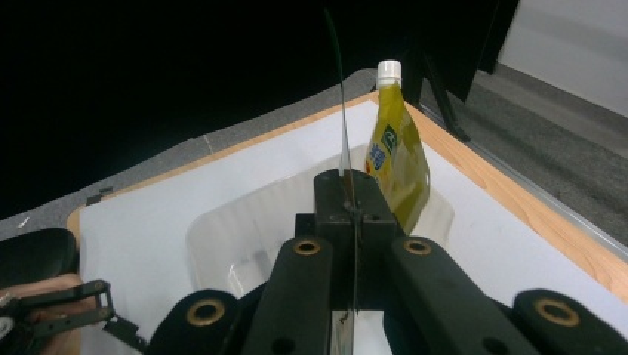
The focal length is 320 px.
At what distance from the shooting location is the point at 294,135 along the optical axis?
0.543 m

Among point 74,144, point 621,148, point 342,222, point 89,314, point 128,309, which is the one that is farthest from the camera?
point 621,148

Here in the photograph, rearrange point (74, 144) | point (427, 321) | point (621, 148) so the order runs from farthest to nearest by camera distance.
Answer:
1. point (621, 148)
2. point (74, 144)
3. point (427, 321)

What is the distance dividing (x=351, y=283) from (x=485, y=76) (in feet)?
6.617

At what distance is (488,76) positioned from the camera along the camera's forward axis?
176.6 cm

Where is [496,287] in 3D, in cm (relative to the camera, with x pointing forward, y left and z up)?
(33.5, -19.2, -11.6)

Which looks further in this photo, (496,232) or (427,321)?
(496,232)

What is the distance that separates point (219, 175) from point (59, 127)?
2.776 feet

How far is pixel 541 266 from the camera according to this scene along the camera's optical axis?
0.345m

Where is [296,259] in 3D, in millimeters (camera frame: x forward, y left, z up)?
(67, 3, -17)

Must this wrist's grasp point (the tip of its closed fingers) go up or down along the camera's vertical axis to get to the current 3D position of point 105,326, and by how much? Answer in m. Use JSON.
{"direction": "down", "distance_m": 0.110}

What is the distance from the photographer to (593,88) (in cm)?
138.7

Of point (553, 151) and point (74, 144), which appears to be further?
point (553, 151)

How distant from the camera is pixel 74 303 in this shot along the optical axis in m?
0.260

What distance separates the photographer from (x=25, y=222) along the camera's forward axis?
1288mm

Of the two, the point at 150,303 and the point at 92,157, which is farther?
the point at 92,157

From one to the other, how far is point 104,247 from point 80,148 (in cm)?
85.0

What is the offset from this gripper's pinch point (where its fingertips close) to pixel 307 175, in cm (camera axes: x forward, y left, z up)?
(24.3, 1.5, 0.9)

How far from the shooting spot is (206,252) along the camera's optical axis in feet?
1.084

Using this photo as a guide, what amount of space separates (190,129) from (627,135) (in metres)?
1.792

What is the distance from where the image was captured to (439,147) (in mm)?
512

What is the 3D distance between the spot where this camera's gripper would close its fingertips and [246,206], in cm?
24.1

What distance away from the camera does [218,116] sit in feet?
4.130

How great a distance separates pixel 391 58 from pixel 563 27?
73.2 centimetres

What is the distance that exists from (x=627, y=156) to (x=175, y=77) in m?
1.765

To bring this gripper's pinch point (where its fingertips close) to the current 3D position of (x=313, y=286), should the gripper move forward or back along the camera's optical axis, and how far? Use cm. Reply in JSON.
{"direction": "back", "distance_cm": 5.3}

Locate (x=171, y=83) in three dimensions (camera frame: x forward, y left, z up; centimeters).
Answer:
(109.4, 48.5, 32.0)
